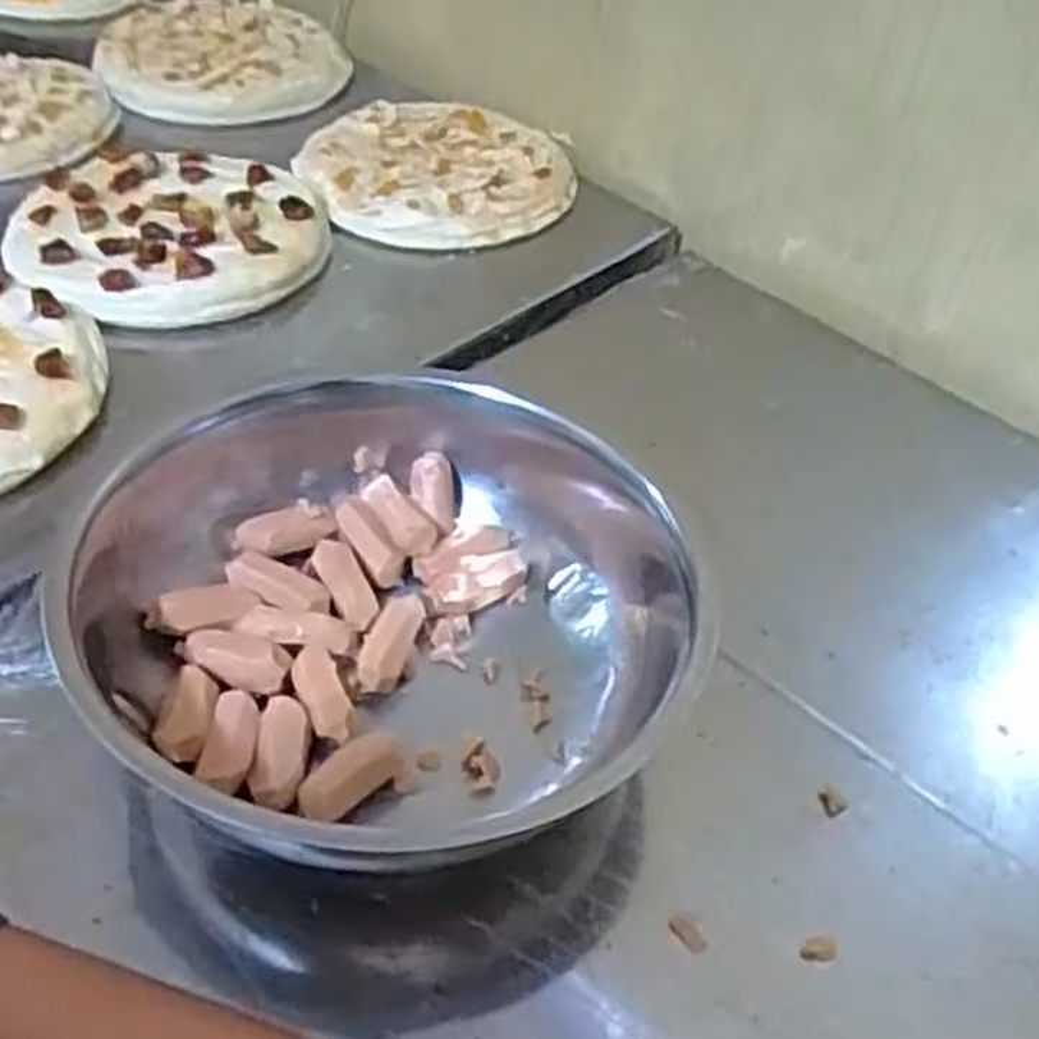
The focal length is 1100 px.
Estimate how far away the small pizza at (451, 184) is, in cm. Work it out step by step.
Endpoints: (291, 170), (578, 179)
Physical size ≈ 21.0 cm
Size in pixels = √((578 - 291)² + (179 - 170)²) = 287 px
Depth = focal length · physical size / size in pixels = 1100 · 21.0 / 287 = 80.5 cm
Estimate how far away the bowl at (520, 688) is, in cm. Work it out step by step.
Endpoints: (41, 621), (714, 621)
Physical size ≈ 29.6 cm
Size in pixels = 714 - 41 = 673 px
Depth = focal length · physical size / size in pixels = 1100 · 29.6 / 673 = 48.4 cm
